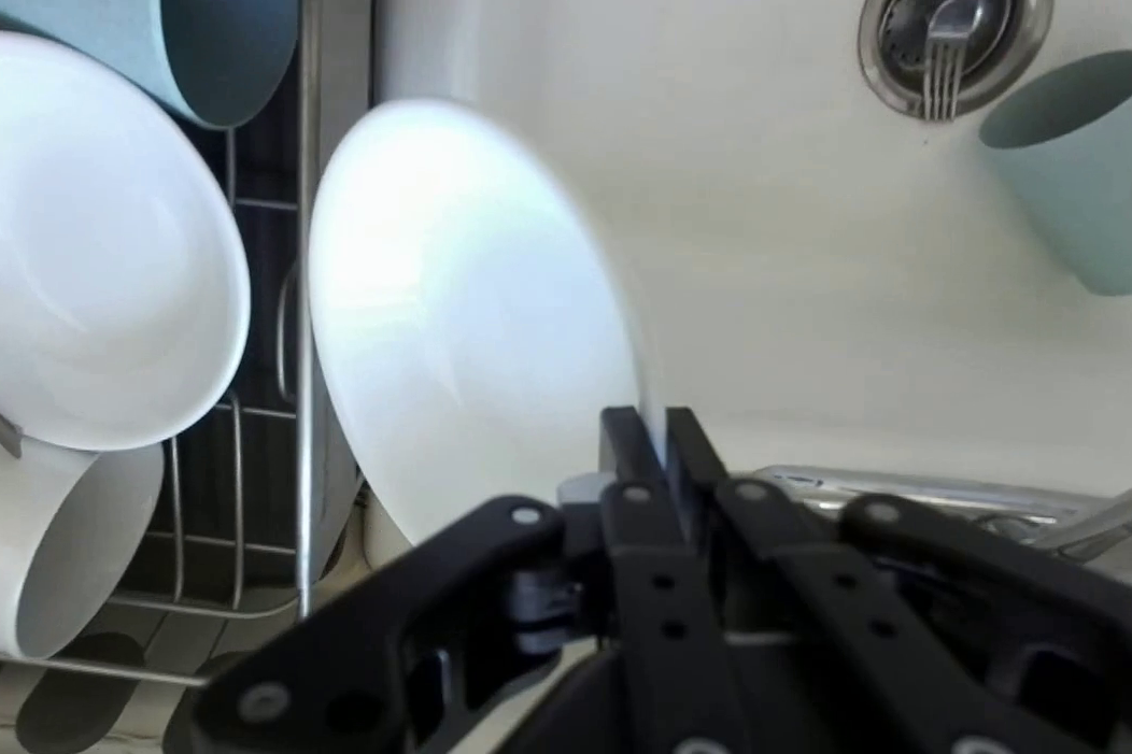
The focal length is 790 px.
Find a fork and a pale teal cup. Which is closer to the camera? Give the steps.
Fork: at (954, 24), depth: about 48.5 cm
Pale teal cup: at (1074, 133), depth: about 43.9 cm
Comparison: 43.9 < 48.5
Answer: pale teal cup
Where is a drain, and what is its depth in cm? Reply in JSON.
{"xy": [882, 31], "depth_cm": 48.7}
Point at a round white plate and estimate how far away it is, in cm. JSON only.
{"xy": [476, 346], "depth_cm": 20.8}
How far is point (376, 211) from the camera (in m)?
0.192
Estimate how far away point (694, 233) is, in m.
0.539
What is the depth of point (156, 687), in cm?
34.1
